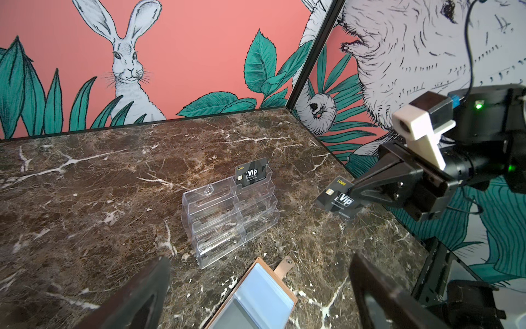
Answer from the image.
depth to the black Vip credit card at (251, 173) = 41.3 cm
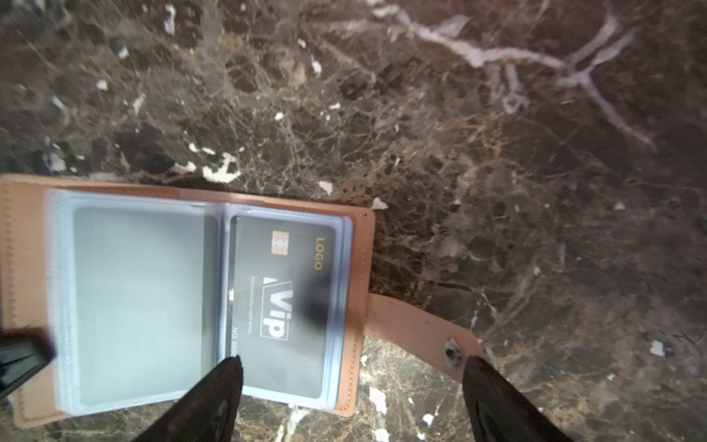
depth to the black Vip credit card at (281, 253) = 12.6 cm
